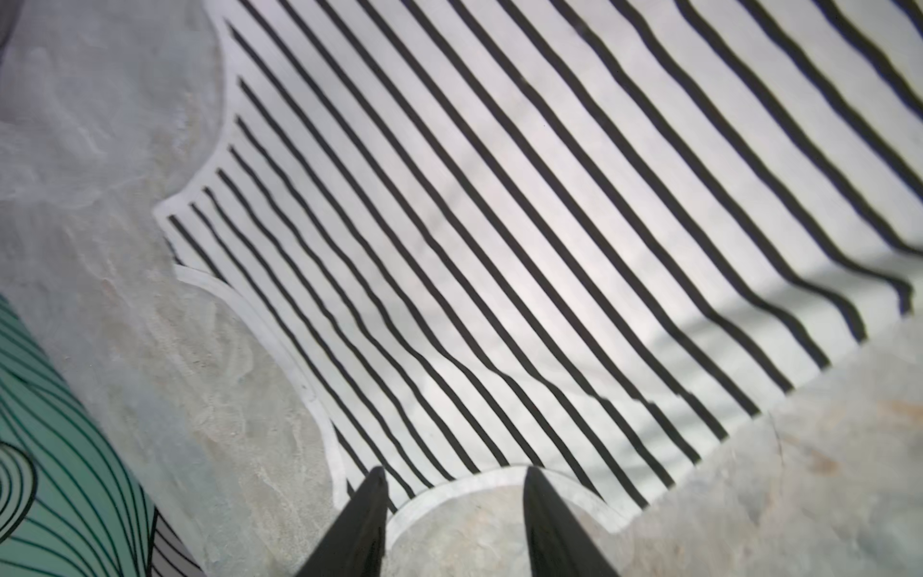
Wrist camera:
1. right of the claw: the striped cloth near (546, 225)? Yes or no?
Yes
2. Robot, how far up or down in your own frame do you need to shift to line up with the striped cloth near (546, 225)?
Roughly 3.8 centimetres up.
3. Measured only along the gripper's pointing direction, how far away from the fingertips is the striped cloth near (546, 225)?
About 11.9 centimetres, forward only.
